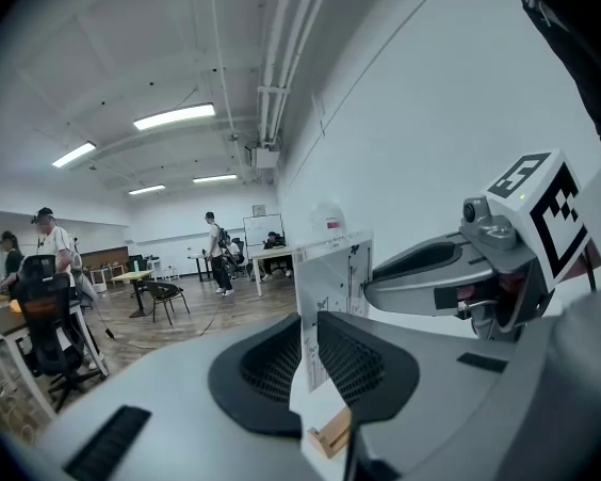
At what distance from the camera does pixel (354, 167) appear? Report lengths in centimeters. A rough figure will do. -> I'd say 122 centimeters.
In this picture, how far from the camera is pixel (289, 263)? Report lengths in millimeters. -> 3908 millimeters.
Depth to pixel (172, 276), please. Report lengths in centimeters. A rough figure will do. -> Close to 428 centimeters.
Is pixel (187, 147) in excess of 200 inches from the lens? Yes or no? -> no
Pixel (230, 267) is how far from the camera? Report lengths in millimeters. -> Estimated at 4057 millimeters.
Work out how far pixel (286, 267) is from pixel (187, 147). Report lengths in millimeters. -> About 3635 millimeters, straight-line.
